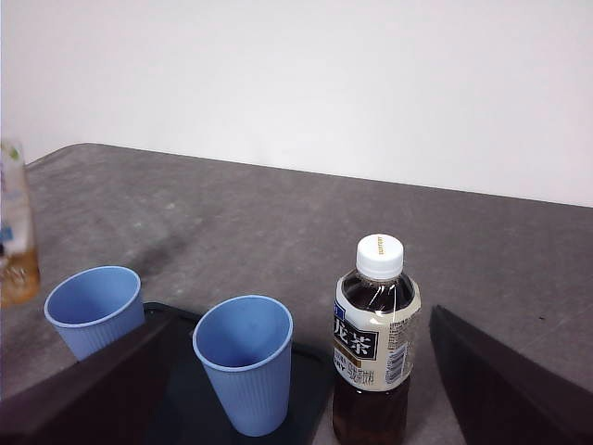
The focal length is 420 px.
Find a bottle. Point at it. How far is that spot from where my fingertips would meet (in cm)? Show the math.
Where the fingertips would meet: at (307, 321), depth ~ 12.3 cm
Bottle: at (377, 298), depth ~ 27.7 cm
Forward = object depth - fingertip depth = 27.7 - 12.3 = 15.4 cm
Right of the fingertips ~ 4.8 cm
Down from the fingertips ~ 2.2 cm
Total distance = sqrt(forward**2 + right**2 + down**2) = sqrt(15.4**2 + 4.8**2 + 2.2**2) = 16.3 cm
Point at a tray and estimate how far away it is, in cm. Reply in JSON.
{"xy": [190, 416], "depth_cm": 40.0}
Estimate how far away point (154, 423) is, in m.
0.40
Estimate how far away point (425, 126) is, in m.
0.70
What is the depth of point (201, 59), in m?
0.78
